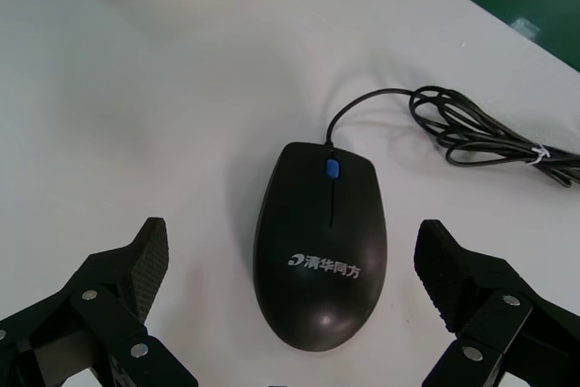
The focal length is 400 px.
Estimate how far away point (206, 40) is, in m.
0.287
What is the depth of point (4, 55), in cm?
24.8
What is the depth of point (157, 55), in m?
0.272
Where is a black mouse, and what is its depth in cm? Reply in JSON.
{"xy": [320, 239], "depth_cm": 19.3}
